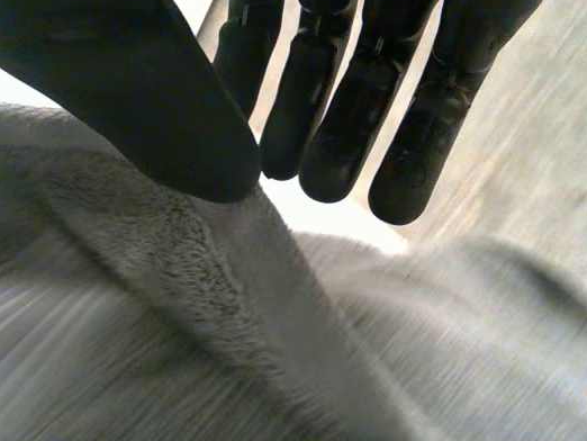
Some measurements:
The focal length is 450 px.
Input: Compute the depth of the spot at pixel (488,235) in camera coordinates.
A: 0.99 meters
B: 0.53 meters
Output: B
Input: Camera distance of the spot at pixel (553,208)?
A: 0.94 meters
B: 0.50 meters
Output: B
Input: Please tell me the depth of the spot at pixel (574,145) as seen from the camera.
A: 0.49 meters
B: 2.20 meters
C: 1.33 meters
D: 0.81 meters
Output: A
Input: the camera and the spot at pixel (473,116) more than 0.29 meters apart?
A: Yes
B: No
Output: A
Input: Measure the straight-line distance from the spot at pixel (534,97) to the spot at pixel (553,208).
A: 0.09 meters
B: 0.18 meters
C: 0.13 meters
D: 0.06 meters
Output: C
